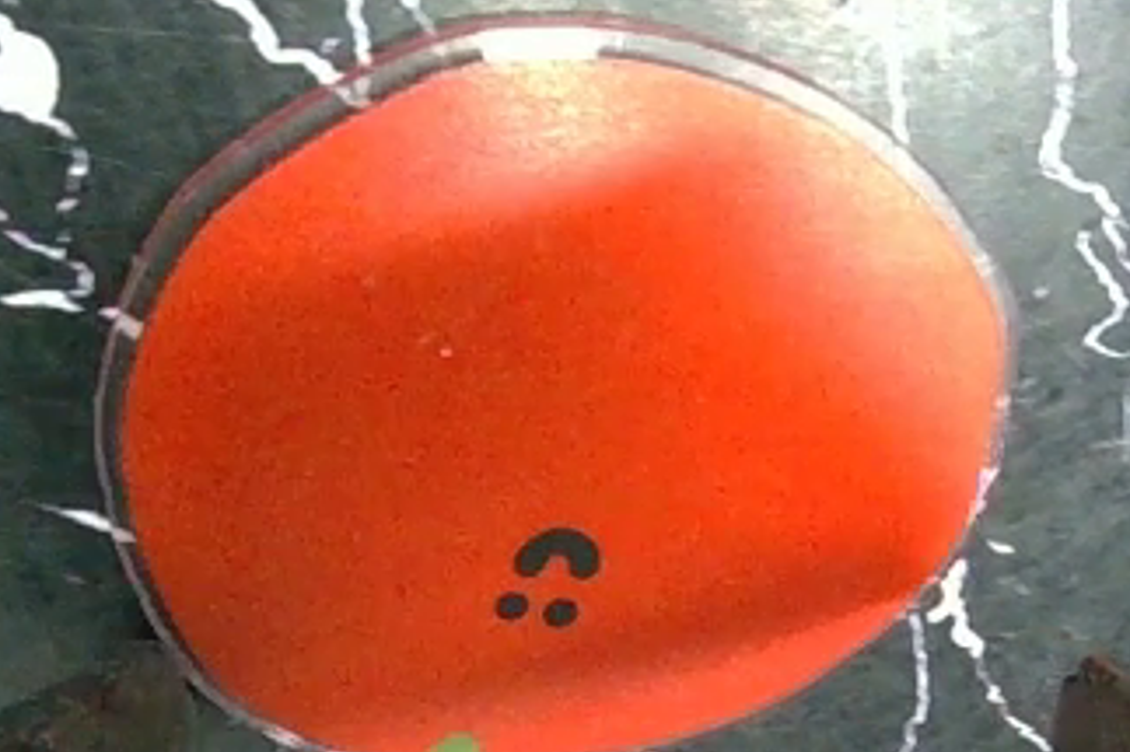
**I'm curious how wide the red coaster at 561,396 is. No need to be exact. Write numbers in words.**
eighty-four millimetres

